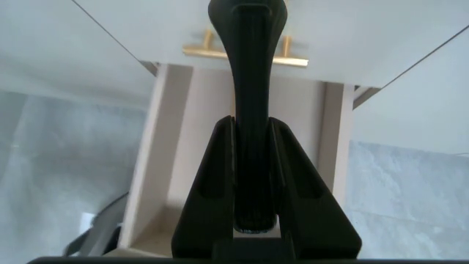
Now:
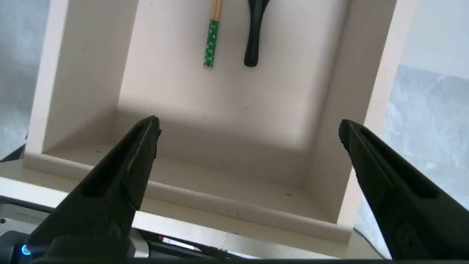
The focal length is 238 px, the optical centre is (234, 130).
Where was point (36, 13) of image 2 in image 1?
[97, 122]
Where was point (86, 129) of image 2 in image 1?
[148, 226]
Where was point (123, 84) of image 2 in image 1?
[170, 188]
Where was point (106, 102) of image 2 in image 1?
[160, 203]
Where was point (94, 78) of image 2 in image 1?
[155, 191]
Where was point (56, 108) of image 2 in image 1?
[136, 218]
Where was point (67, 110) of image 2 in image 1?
[141, 217]
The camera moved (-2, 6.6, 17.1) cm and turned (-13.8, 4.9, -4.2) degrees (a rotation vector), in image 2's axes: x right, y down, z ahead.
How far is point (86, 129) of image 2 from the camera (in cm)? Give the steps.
Match in image 1: (148, 226)
Lens distortion: small
Without the rotation = (148, 226) rotated by (13.8, -4.9, 4.2) degrees = (126, 159)
Parallax in x = 126 - 86 = 40 px
Pixels from centre = 126 - 234 = -108 px
Depth = (focal length × move right - pixels from centre × move ahead) / parallax = (238 × (-2) - (-108) × 17.1) / 40 = (-476 - (-1846.8)) / 40 = 1370.8 / 40 = 34.3 cm
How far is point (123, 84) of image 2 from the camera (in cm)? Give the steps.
Match in image 1: (170, 188)
Lens distortion: small
Without the rotation = (170, 188) rotated by (13.8, -4.9, 4.2) degrees = (148, 125)
Parallax in y = 125 - 84 = 41 px
Pixels from centre = 125 - 130 = -5 px
Depth = (focal length × move down - pixels from centre × move ahead) / parallax = (238 × 6.6 - (-5) × 17.1) / 41 = (1570.8 - (-85.5)) / 41 = 1656.3 / 41 = 40.4 cm
